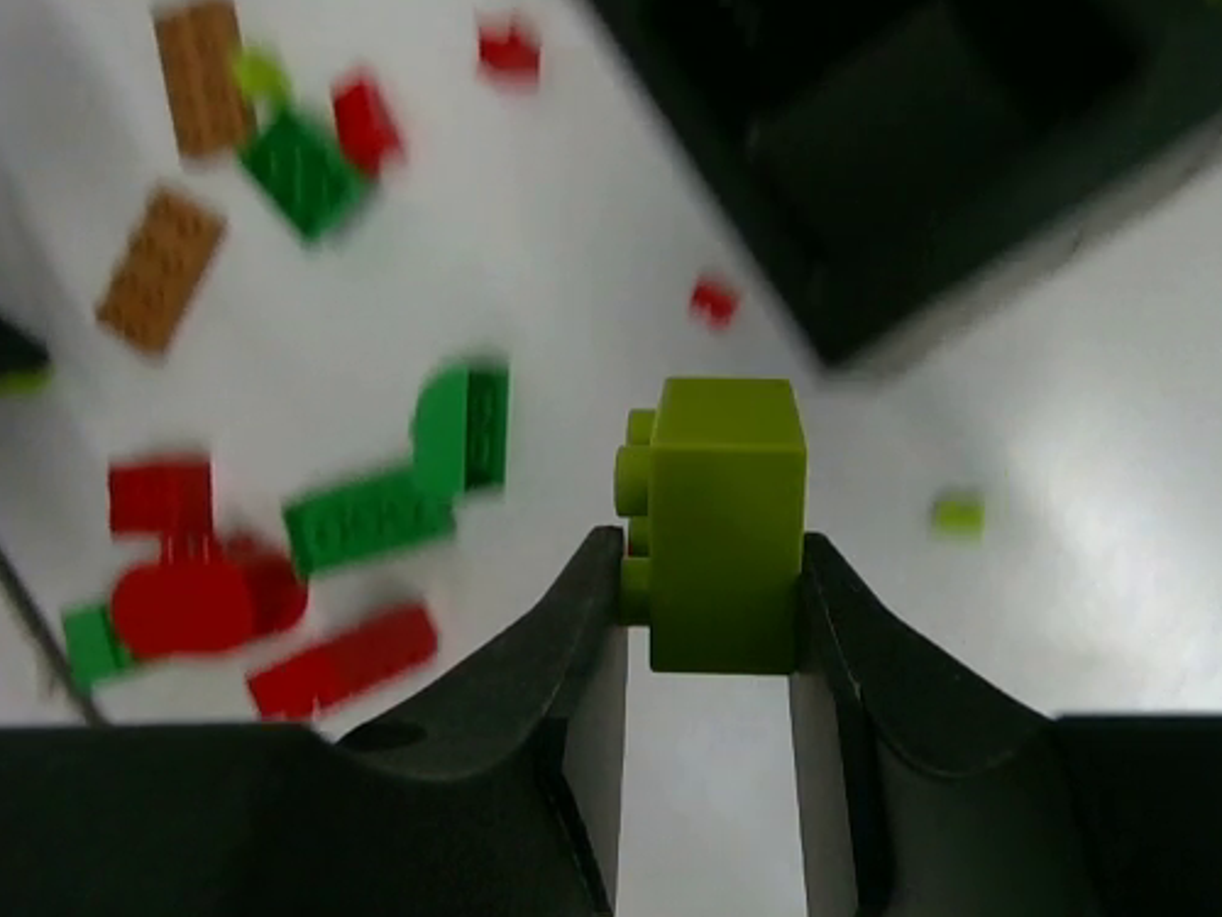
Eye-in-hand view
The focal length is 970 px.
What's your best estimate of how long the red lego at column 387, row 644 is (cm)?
That's around 6.5 centimeters.

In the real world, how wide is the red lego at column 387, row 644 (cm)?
Close to 2.0 centimeters.

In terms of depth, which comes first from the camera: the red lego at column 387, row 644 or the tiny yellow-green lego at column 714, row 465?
The tiny yellow-green lego sits closer.

